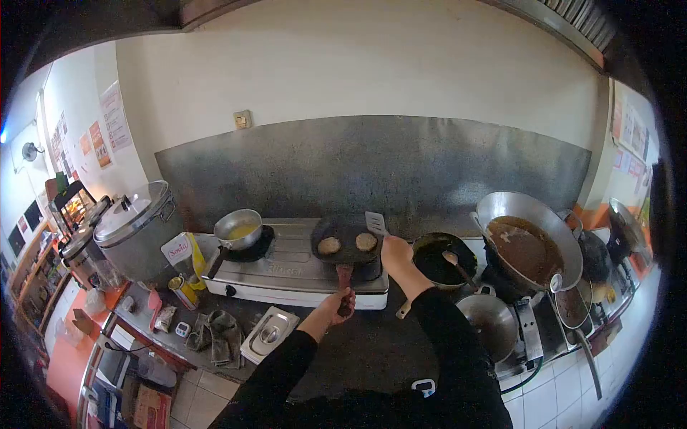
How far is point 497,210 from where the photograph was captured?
716 mm

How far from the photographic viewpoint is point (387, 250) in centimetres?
50.7

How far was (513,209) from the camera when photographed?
730 mm

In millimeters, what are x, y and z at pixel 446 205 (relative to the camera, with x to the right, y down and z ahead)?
(581, -42, 994)

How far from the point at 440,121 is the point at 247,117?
31.81 inches

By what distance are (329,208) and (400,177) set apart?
1.230 feet

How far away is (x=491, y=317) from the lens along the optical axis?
524mm

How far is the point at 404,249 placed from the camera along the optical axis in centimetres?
49.4

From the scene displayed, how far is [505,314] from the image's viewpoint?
1.668ft

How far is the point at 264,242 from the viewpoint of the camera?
858mm

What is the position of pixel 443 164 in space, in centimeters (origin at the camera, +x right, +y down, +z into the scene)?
(50.2, -21.9, 87.8)

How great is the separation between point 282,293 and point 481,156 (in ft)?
3.367

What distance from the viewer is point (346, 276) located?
24.08 inches

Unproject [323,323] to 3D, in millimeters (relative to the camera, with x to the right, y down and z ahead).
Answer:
(-16, 244, 448)

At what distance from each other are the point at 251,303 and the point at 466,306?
75.7 cm

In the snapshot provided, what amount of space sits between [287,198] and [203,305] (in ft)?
2.104

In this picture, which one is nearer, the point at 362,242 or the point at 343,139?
the point at 362,242

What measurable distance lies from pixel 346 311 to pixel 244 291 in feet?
1.384

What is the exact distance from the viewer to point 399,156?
0.904m
